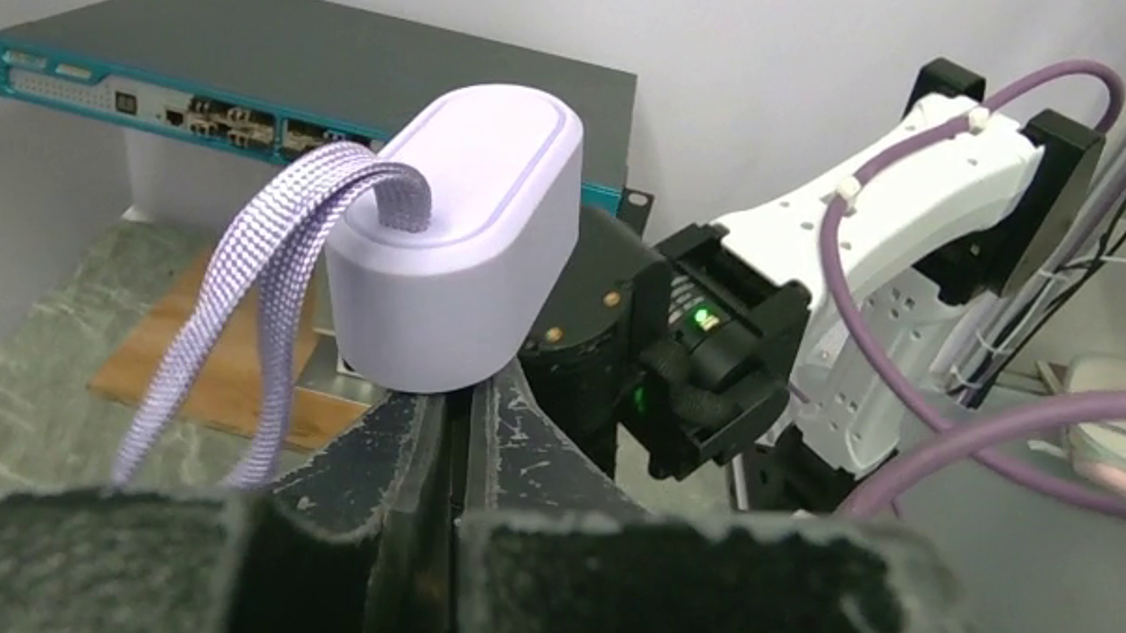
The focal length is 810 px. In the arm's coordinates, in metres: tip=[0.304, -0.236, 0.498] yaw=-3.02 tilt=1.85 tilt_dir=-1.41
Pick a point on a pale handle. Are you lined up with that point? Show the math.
Pale handle: at (462, 236)
Spot straight below the gripper: (471, 353)
Gap right in the picture ≈ -0.005 m
Gap up in the picture ≈ -0.027 m, ignoring height (the point only appears above the landing spot because of the viewpoint)
Picture right, in the arm's axes = (cos(yaw), sin(yaw)) = (cos(-3.02), sin(-3.02)) = (-0.993, -0.121)
Picture up, in the arm's axes = (-sin(yaw), cos(yaw)) = (0.121, -0.993)
Move = gap right × picture right + gap up × picture up = -0.005 × (-0.993, -0.121) + (-0.027) × (0.121, -0.993) = (0.002, 0.027) m
New position = tip + move = (0.304, -0.236) + (0.002, 0.027) = (0.306, -0.209) m
Length of the move = √(0.002² + 0.027²) = 0.027 m
Lined up (within 0.02 m)? 0.027 ≥ 0.02, so no
